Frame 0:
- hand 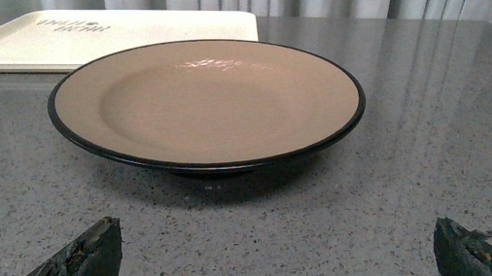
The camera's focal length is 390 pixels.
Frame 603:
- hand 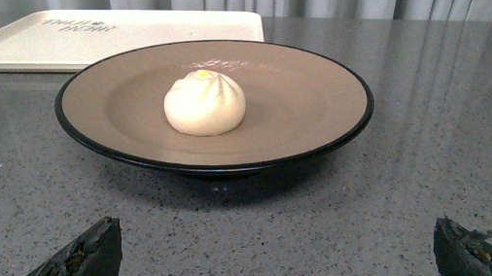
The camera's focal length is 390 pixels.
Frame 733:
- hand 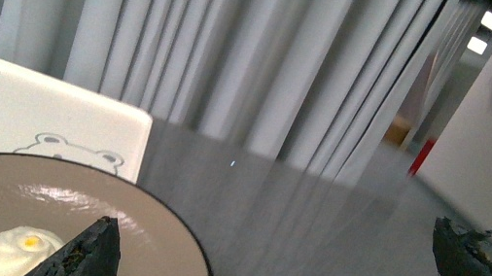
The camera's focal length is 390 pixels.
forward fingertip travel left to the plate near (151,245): 144 millimetres
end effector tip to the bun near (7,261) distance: 176 millimetres
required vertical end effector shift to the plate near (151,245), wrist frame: 149 millimetres down
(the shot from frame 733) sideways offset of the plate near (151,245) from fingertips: 75 millimetres to the left
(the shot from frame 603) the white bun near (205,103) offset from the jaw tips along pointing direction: 160 millimetres
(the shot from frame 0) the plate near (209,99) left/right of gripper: left
